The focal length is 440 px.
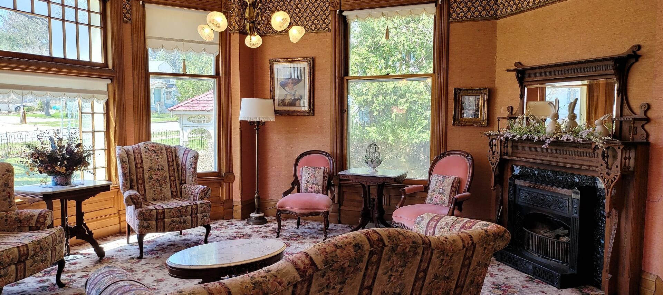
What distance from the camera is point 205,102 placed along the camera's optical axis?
573 cm

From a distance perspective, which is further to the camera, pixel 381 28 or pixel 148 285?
pixel 381 28

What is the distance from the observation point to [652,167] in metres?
3.34

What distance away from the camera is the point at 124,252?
4434 millimetres

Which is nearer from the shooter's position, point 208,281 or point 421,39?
point 208,281

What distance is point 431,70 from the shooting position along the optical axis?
17.3 ft

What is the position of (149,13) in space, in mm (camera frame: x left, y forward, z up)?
(2210, 5273, 1622)

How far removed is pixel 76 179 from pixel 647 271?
553 cm

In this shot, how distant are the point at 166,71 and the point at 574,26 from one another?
14.8 ft

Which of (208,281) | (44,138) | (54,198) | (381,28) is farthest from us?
(381,28)

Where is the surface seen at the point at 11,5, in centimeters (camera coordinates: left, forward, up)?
(314, 427, 140)

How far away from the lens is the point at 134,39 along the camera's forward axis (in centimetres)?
514

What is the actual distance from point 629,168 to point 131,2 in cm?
529

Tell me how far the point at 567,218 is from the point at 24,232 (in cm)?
445

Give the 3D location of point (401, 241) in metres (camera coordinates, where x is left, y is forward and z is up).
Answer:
(-0.26, 1.64, -0.35)

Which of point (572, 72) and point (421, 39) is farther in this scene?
point (421, 39)

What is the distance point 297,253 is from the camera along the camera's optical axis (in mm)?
1485

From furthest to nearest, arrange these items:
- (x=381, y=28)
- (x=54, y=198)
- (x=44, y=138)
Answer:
(x=381, y=28), (x=44, y=138), (x=54, y=198)

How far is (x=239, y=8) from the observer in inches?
139

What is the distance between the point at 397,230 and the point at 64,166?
3634 mm

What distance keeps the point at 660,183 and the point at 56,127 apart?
18.6 ft

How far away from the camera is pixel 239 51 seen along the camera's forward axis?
571 cm

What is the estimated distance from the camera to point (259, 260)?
2.91 meters
